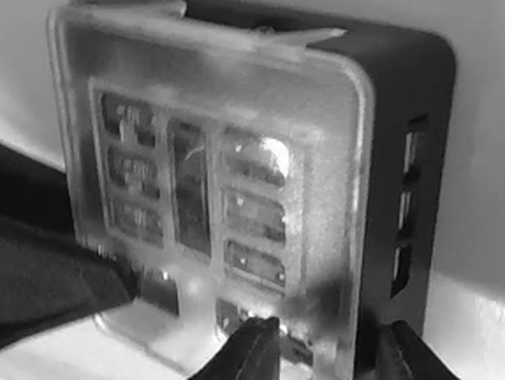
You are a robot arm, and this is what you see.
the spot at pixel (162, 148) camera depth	0.15 meters
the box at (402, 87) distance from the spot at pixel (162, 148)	0.06 meters
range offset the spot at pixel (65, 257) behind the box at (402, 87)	0.05 meters
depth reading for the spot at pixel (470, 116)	0.14 meters
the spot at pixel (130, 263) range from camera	0.17 meters
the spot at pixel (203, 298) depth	0.16 meters
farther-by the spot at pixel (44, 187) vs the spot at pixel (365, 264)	0.07 meters
